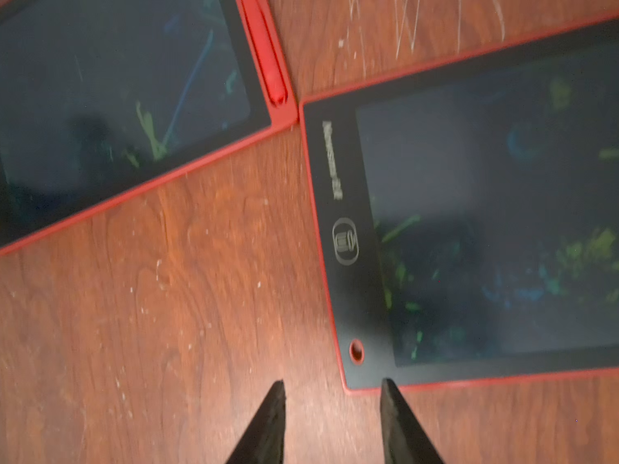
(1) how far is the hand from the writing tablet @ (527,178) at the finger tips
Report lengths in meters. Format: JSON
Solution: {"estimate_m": 0.120}
